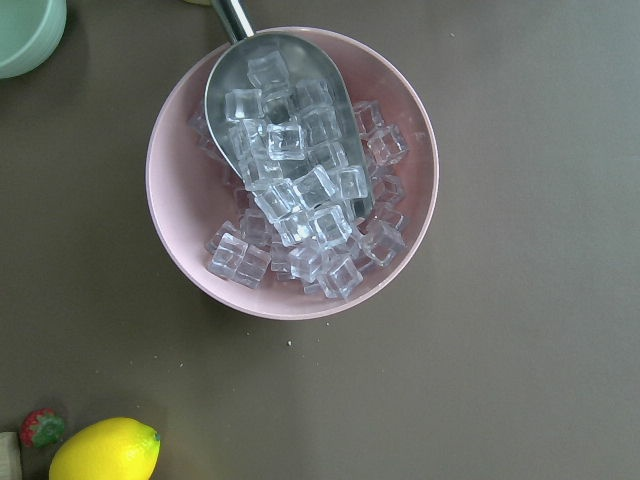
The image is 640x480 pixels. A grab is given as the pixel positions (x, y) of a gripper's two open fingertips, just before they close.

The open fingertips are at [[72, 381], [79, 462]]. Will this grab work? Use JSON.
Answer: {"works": false, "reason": "misses"}

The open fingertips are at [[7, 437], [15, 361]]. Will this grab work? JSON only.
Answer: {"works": false, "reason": "misses"}

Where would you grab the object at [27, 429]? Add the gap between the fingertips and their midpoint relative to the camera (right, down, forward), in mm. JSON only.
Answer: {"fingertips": [[37, 396], [65, 450]], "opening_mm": 53, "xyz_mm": [-238, 163, 406]}

